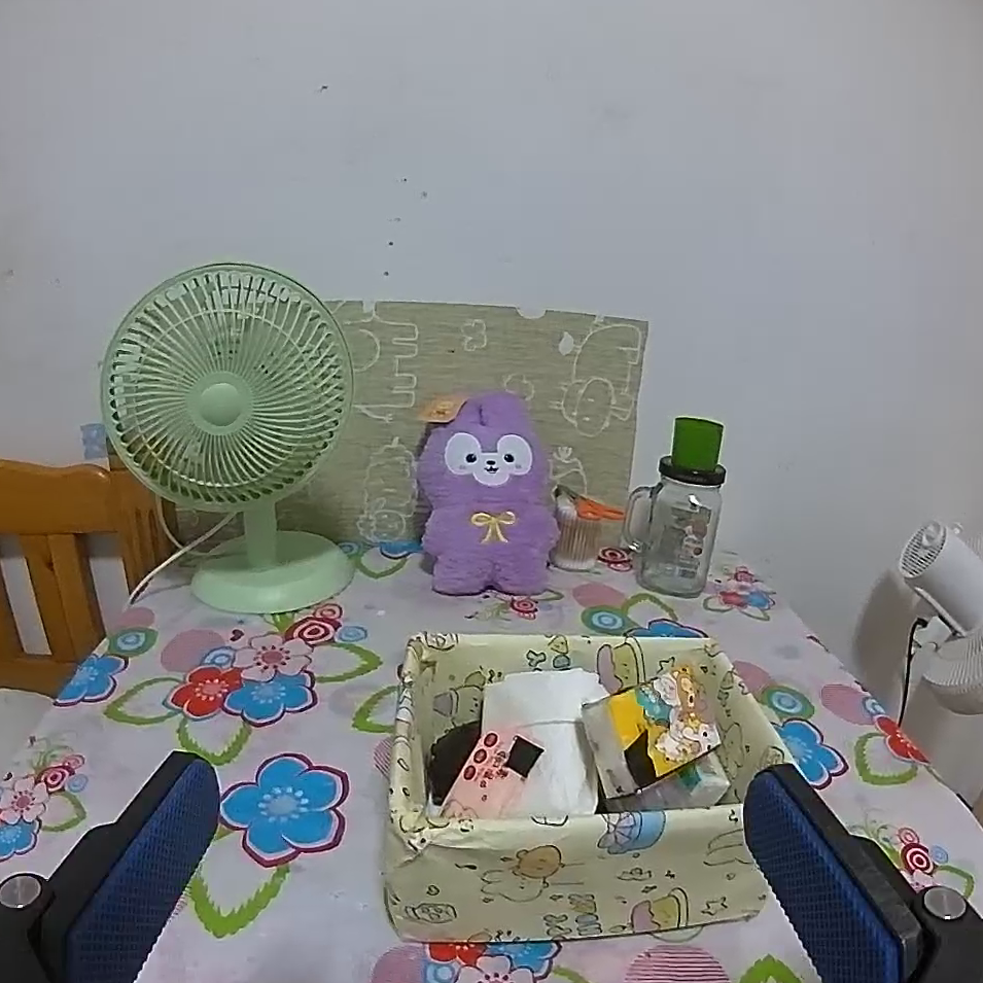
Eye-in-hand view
In top-left-origin pixel coordinates, would checking whether the y of the white onigiri-shaped soft toy exceeds the y of the green desk fan return true?
yes
If the photo were rotated 180 degrees, which side of the purple plush would the green desk fan be on, left or right?
right
If I tell you to grab whichever is farther left in the image, which do you take, the green desk fan or the yellow cartoon packet at (663,723)?
the green desk fan
Towing the yellow cartoon packet at (663,723) and the purple plush away from the lens together, is the purple plush the trailing one?
no
Would it be correct to say the white onigiri-shaped soft toy sits farther from the lens than the green lid?
no
Split the photo with one vertical cut so the yellow cartoon packet at (663,723) and the purple plush land in different parts: is the purple plush in the right or left part?
left
